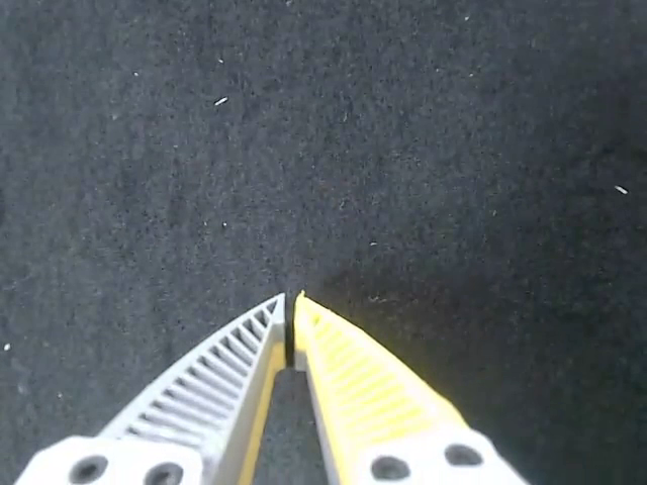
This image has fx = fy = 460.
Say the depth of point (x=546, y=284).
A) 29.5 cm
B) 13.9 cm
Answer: B)
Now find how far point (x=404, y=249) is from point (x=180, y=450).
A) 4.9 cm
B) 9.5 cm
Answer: B)
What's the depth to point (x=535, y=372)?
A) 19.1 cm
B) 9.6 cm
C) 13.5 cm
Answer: C)
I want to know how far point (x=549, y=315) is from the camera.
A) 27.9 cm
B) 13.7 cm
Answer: B)
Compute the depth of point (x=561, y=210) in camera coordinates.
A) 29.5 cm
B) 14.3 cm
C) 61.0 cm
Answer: B)
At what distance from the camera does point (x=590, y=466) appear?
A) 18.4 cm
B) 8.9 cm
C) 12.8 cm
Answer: C)
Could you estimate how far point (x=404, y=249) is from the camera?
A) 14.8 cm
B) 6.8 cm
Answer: A)
